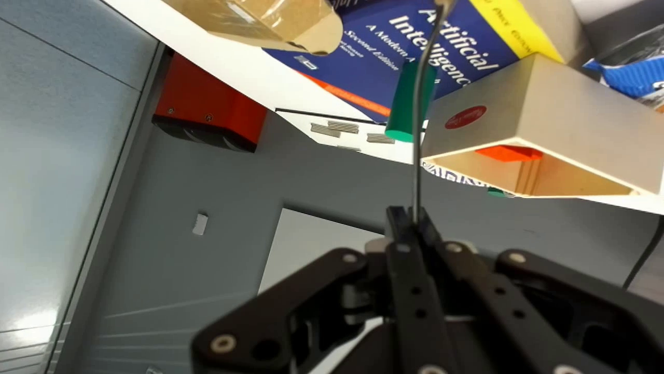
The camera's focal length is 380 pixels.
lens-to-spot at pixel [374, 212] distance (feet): 6
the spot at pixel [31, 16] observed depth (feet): 7
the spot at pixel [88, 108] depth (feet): 8
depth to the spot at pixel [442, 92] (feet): 1
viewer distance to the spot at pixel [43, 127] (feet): 7
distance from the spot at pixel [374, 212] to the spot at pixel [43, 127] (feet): 6
